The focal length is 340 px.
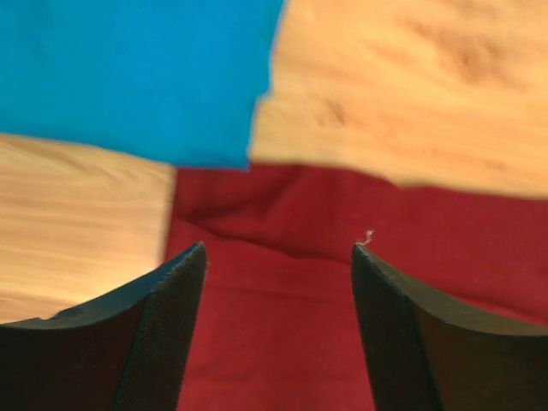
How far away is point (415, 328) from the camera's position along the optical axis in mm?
78

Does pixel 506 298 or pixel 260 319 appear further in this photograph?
pixel 506 298

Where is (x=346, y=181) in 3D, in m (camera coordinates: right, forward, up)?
(0.063, 0.318, 0.025)

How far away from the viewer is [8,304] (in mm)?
261

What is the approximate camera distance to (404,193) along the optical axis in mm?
328

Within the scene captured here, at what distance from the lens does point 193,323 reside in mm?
128

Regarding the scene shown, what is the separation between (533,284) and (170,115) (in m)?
0.392

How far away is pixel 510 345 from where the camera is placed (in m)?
0.046

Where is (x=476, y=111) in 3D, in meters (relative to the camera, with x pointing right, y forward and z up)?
(0.209, 0.352, 0.102)

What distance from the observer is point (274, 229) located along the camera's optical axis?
0.303 metres

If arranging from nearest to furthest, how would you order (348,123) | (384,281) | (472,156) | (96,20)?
1. (384,281)
2. (96,20)
3. (348,123)
4. (472,156)

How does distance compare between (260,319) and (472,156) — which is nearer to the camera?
(260,319)

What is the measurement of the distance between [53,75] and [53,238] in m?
0.127

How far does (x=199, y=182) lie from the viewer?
294mm

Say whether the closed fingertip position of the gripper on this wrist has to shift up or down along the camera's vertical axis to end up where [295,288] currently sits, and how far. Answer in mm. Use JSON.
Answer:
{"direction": "down", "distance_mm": 53}

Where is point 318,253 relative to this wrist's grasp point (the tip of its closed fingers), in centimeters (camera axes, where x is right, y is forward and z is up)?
(3.7, 16.1, -2.2)

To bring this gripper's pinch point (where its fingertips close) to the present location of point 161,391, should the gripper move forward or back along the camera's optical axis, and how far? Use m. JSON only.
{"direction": "back", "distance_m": 0.055}

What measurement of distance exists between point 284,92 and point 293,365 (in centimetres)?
25.0

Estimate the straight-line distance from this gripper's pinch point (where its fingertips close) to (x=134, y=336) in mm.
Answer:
80

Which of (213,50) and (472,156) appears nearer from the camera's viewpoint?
(213,50)

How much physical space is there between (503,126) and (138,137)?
0.366m

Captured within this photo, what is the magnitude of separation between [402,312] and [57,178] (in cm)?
28.8

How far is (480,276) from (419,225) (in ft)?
0.282

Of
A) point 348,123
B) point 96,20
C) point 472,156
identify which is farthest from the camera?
point 472,156

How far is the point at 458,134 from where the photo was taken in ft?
1.137

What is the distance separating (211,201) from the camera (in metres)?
0.295

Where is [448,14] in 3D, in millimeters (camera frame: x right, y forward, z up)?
(179, 351, 206)
